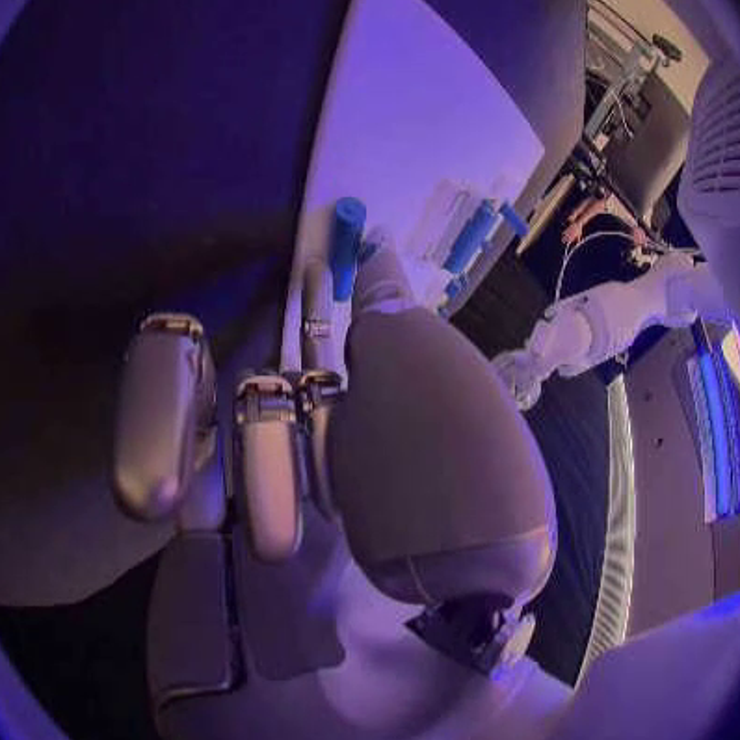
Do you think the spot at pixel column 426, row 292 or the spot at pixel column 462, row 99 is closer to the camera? spot at pixel column 462, row 99
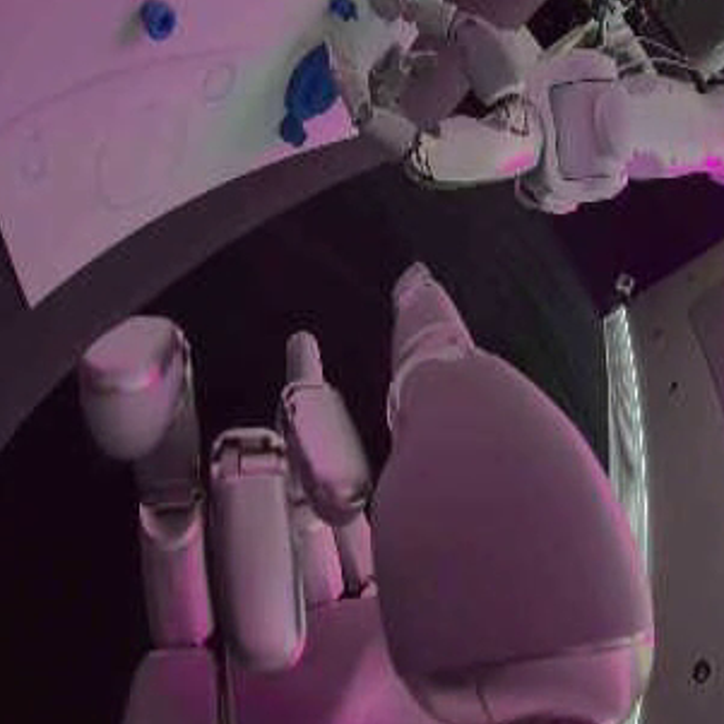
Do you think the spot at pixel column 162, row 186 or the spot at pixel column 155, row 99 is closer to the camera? spot at pixel column 155, row 99
